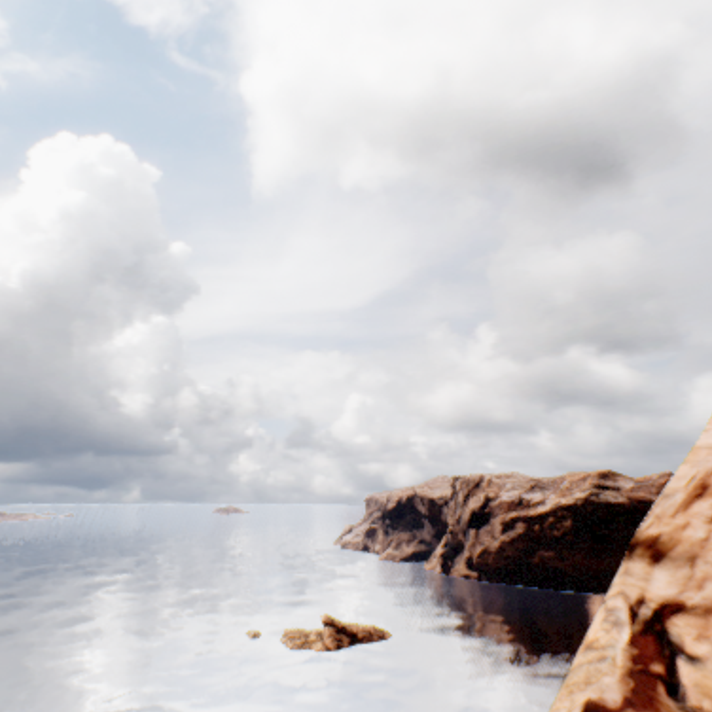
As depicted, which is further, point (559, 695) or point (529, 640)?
point (529, 640)

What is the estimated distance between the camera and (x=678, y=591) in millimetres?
34956

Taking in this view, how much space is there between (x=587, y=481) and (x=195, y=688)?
2279 inches

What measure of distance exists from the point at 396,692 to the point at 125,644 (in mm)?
25748

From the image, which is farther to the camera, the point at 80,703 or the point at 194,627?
the point at 194,627

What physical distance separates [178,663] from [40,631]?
1919 centimetres

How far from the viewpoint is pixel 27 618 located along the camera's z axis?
6370 centimetres

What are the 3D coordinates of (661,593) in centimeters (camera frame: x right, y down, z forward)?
(1631, 1279, 3541)

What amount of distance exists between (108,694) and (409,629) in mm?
30465

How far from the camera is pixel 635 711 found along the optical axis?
29.7 metres

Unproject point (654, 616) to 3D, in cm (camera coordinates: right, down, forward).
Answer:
(1562, 1379, 3484)

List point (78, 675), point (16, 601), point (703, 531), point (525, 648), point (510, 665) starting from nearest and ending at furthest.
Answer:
1. point (703, 531)
2. point (78, 675)
3. point (510, 665)
4. point (525, 648)
5. point (16, 601)

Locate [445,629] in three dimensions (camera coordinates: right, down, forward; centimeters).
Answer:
(838, 2687, 6257)

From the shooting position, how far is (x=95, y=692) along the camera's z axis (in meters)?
41.8

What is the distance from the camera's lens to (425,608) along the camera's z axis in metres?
72.7

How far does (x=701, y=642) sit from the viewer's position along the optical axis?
109 ft

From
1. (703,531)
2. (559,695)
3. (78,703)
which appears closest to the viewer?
(559,695)

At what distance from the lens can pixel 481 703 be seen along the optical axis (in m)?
42.1

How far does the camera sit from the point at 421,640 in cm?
5782

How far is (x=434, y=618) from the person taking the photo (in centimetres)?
6774

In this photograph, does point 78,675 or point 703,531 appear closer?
point 703,531

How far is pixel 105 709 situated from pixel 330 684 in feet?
50.6

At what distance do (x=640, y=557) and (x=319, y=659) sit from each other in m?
27.4
